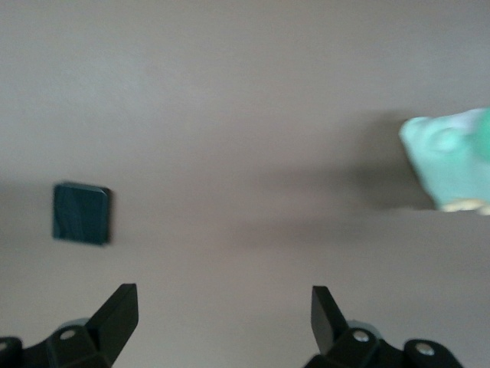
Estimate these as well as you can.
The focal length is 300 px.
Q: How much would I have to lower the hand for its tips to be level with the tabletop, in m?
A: Roughly 0.250 m
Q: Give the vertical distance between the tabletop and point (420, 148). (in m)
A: Roughly 0.039 m
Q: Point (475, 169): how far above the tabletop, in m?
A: Roughly 0.110 m
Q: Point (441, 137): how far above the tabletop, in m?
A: Roughly 0.072 m
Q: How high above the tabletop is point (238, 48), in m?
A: Roughly 0.000 m
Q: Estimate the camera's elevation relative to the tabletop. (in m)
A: Roughly 0.399 m
